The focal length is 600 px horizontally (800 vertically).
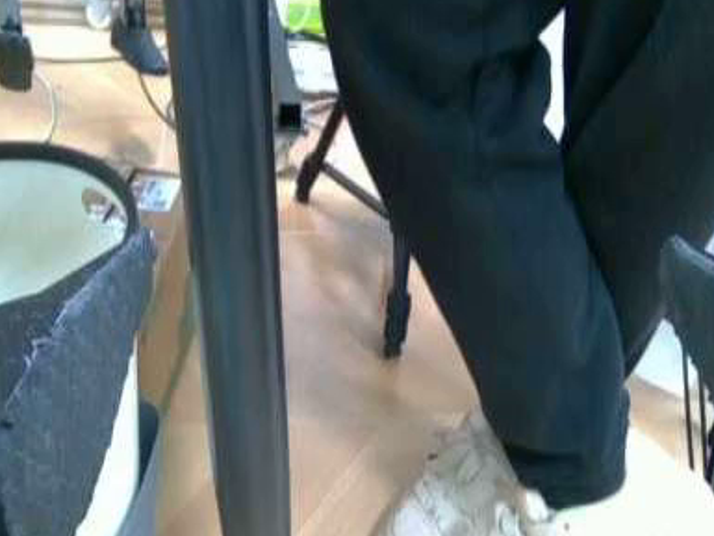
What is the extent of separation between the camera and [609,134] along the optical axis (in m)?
0.458

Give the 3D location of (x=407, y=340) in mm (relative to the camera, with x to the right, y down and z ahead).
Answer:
(88, 94, 1043)

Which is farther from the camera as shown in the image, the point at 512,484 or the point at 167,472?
the point at 167,472

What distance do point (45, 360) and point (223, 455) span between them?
0.285m

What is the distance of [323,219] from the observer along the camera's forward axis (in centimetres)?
124.5

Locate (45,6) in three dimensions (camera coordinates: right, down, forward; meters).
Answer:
(-0.943, -0.594, 1.767)

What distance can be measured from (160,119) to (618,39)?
3.995ft

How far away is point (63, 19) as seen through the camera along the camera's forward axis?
5.707 feet

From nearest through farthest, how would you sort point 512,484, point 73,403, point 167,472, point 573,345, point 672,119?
point 73,403 → point 672,119 → point 573,345 → point 512,484 → point 167,472

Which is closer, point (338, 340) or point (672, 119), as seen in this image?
point (672, 119)

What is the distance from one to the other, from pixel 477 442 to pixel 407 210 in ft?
1.002

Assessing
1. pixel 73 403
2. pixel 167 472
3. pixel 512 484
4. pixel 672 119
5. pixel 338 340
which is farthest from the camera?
pixel 338 340

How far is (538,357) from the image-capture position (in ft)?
1.706

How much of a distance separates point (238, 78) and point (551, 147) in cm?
30.9

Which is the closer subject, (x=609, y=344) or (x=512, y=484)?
(x=609, y=344)

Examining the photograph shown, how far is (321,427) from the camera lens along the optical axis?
89.2 centimetres

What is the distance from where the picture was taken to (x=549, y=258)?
492 mm

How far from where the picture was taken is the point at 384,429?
0.910m

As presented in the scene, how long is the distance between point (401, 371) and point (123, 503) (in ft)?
1.872

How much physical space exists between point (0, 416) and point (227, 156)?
220 millimetres

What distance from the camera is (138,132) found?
140.5 cm

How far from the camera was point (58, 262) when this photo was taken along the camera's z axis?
52.0 centimetres

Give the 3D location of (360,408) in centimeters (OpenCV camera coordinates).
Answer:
(0.7, 16.3, 92.8)
